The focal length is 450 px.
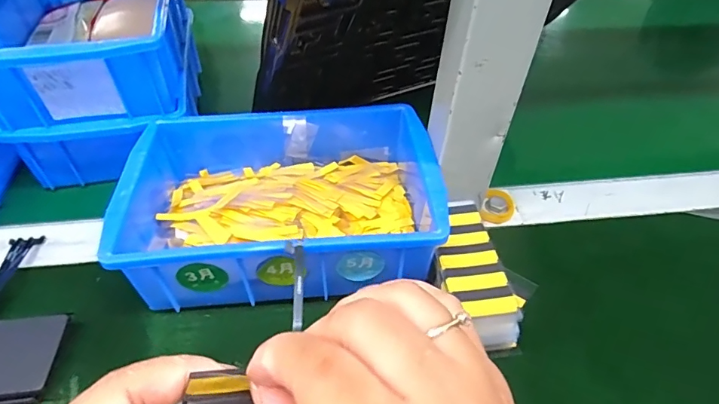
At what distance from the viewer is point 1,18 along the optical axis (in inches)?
13.38

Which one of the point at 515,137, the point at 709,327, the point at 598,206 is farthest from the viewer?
the point at 515,137

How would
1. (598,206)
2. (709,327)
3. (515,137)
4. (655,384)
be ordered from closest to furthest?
(655,384) → (709,327) → (598,206) → (515,137)

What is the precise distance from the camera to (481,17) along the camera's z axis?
0.224 metres

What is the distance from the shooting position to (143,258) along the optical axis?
242 mm

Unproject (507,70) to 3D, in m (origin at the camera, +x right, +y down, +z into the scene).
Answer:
(0.081, -0.072, 0.247)

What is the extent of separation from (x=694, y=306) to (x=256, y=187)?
0.311 metres

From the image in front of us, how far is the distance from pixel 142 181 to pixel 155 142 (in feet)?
0.120

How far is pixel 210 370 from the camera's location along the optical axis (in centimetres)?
15.5

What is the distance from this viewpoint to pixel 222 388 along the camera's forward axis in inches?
6.22

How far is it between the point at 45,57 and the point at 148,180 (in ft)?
0.322

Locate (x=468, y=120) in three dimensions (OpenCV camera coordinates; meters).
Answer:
(0.066, -0.049, 0.271)

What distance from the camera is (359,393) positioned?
0.387 feet

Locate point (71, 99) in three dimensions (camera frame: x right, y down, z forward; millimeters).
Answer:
(-203, -72, 317)

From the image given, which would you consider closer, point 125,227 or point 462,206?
point 125,227

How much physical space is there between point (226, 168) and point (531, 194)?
0.825 feet

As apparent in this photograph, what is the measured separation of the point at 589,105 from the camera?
2.513ft

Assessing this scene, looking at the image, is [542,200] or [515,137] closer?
[542,200]

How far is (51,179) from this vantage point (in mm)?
357

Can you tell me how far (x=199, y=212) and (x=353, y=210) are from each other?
0.352 ft

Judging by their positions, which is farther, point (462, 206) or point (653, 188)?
point (653, 188)

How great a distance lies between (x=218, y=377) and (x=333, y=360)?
54mm

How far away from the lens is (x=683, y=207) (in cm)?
36.5
